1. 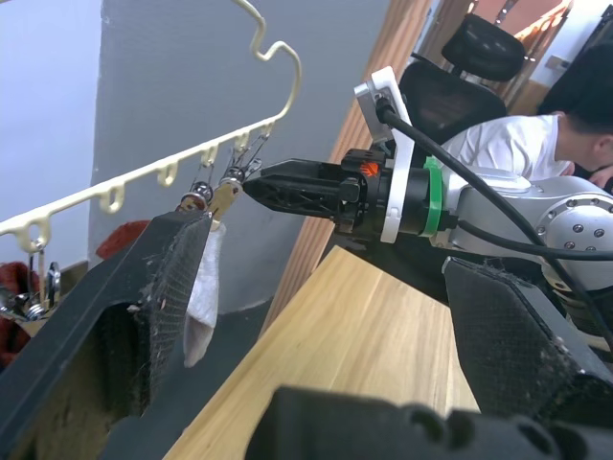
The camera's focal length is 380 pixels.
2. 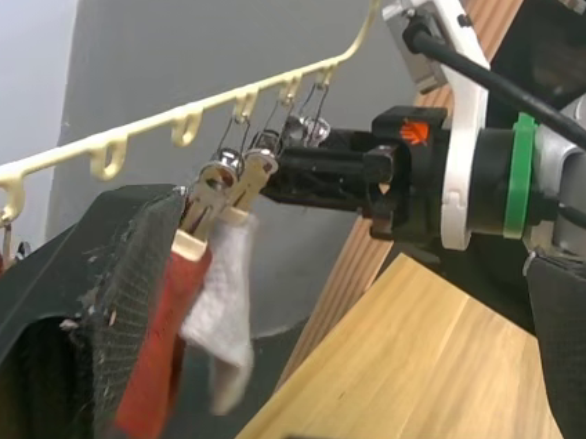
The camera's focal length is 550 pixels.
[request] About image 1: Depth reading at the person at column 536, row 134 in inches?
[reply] roughly 36.6 inches
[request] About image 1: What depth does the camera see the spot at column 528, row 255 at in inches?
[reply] roughly 9.3 inches
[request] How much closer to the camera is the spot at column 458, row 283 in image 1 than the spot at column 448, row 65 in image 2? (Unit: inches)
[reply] 3.5 inches
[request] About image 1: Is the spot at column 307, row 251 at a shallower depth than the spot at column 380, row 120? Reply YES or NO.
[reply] NO
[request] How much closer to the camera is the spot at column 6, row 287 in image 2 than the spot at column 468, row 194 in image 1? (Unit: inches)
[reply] 7.1 inches
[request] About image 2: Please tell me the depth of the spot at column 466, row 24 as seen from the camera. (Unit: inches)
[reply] roughly 8.2 inches
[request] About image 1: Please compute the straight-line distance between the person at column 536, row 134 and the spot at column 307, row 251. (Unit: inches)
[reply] roughly 28.7 inches
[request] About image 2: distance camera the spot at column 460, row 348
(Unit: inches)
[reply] roughly 23.1 inches
